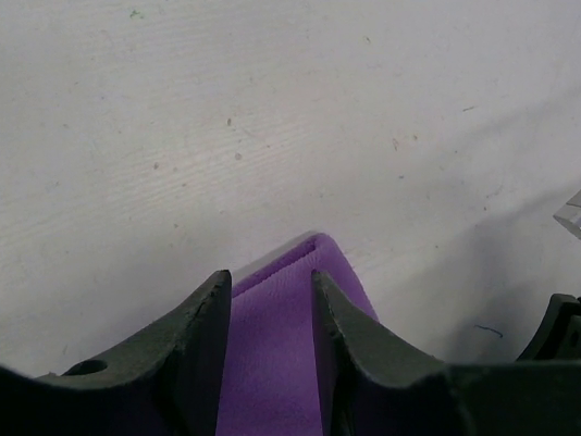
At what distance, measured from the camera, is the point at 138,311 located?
20.4 cm

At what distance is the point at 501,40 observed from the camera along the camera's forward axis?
0.937 ft

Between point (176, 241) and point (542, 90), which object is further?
point (542, 90)

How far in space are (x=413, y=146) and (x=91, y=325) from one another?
202 millimetres

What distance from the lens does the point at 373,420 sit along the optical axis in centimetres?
5.1

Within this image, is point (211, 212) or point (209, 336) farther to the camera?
point (211, 212)

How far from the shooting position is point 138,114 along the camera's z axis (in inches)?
8.17

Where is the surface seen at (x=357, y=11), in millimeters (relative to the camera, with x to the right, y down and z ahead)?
(40, -124, 250)

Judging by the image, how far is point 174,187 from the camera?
0.212m

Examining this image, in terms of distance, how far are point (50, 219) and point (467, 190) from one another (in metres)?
0.237

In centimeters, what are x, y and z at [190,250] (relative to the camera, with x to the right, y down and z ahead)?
(-5.0, 1.6, 21.3)

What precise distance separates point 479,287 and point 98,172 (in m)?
0.233

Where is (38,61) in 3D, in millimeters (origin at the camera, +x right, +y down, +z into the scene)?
(-117, -73, 194)

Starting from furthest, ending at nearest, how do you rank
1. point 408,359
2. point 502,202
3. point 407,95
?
point 502,202, point 407,95, point 408,359

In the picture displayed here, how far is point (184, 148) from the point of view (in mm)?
214

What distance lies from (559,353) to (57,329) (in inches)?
9.51

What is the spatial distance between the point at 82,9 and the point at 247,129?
97 mm

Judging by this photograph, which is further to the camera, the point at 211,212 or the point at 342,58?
the point at 342,58

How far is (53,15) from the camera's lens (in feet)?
0.644

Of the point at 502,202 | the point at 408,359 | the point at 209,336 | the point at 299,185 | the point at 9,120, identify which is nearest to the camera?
the point at 408,359

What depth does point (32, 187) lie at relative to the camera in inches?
7.54

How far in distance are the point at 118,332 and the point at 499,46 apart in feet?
0.972

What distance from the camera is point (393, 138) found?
0.255 m
